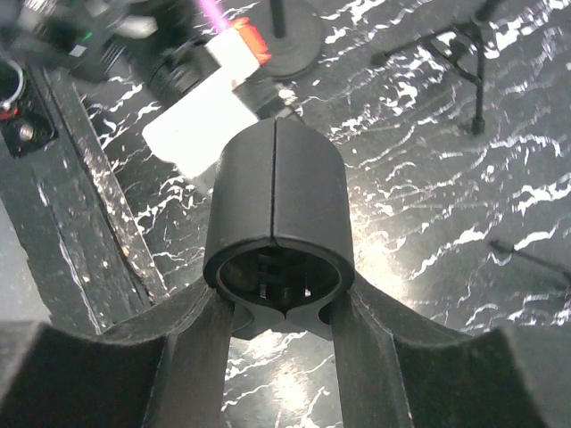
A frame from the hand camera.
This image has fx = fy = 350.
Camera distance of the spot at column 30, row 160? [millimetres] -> 474 millimetres
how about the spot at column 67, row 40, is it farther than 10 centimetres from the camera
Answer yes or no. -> yes
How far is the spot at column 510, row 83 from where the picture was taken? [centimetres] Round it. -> 42 centimetres
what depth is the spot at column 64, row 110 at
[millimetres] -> 480 millimetres
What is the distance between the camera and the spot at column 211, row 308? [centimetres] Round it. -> 10 centimetres
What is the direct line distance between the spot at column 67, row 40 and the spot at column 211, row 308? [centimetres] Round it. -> 21 centimetres
